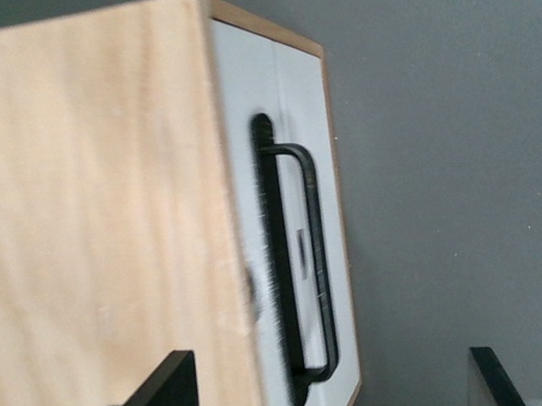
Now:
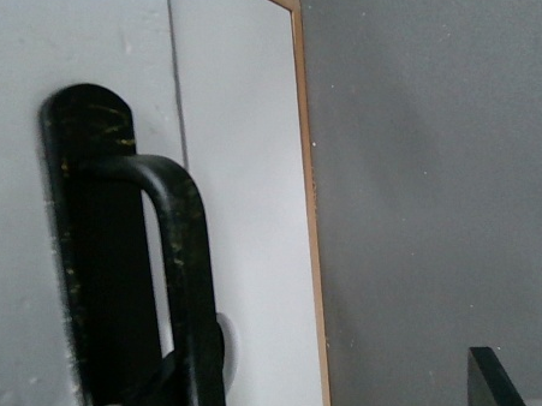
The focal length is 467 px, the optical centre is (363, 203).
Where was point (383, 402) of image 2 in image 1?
[388, 299]
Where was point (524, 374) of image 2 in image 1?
[472, 269]
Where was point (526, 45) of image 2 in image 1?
[461, 74]
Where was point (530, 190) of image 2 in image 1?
[468, 158]
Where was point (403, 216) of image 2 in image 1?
[394, 179]
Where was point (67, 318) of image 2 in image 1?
[263, 217]
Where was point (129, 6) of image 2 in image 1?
[270, 74]
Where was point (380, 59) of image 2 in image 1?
[375, 85]
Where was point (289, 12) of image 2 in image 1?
[319, 59]
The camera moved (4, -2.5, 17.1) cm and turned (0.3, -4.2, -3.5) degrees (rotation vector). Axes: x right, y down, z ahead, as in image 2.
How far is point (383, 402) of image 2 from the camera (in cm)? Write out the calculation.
Same point in image 1: (388, 299)
Lens distortion: small
Corrected for the turn = (388, 299) rotated by (-0.3, 4.2, 3.5) degrees = (417, 305)
Shift in y = 305 - 402 = -97 px
Pixels from centre = 305 - 203 = 102 px
Depth = (focal length * move down - pixels from centre * move ahead) / shift = (467 * (-2.5) - 102 * 17.1) / (-97) = (-1167.5 - 1744.2) / (-97) = -2911.7 / (-97) = 30.0 cm
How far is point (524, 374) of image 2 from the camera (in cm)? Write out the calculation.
Same point in image 1: (472, 269)
Lens distortion: small
Corrected for the turn = (472, 269) rotated by (-0.3, 4.2, 3.5) degrees = (504, 281)
Shift in y = 281 - 374 = -93 px
Pixels from centre = 281 - 203 = 78 px
Depth = (focal length * move down - pixels from centre * move ahead) / shift = (467 * (-2.5) - 78 * 17.1) / (-93) = (-1167.5 - 1333.8) / (-93) = -2501.3 / (-93) = 26.9 cm
